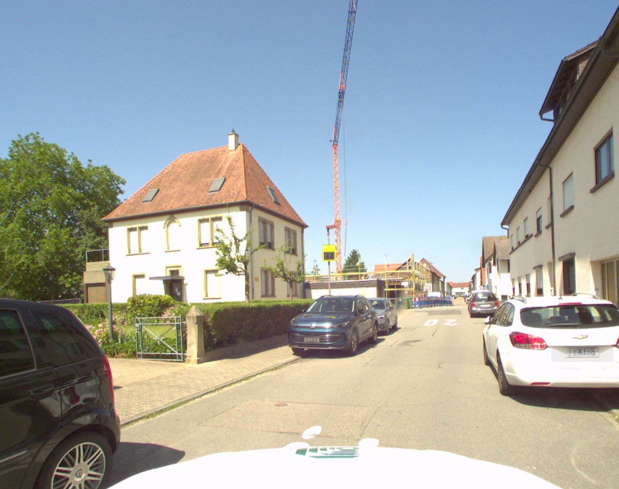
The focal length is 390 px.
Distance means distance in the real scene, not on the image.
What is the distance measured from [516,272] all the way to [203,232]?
23.1m

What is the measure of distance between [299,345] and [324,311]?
2420 millimetres

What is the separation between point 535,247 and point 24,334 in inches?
921

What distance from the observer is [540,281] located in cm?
1971

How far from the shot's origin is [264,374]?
27.0ft

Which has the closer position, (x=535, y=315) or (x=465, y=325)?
(x=535, y=315)

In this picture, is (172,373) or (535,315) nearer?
(535,315)

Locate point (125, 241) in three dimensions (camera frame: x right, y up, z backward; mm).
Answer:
(-13492, 131, -29471)

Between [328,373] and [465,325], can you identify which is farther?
[465,325]

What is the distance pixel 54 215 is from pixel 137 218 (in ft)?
60.9

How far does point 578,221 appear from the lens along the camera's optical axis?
1330 cm

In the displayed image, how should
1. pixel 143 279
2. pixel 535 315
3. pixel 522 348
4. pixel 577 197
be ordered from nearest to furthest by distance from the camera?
1. pixel 522 348
2. pixel 535 315
3. pixel 577 197
4. pixel 143 279

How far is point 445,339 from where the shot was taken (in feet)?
42.8

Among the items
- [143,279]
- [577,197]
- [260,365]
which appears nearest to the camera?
[260,365]

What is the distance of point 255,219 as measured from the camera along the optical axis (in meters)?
27.1

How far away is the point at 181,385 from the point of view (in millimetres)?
6914

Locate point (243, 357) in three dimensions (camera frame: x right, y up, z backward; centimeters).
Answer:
(-177, -298, -1017)

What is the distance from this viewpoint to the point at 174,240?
92.0ft

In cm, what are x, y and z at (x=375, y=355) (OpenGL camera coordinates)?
(179, -298, -1029)

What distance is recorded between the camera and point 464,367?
795 cm

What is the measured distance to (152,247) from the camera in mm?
28540

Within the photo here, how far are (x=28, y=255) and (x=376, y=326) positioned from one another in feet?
39.6

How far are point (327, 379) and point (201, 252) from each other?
21109 millimetres
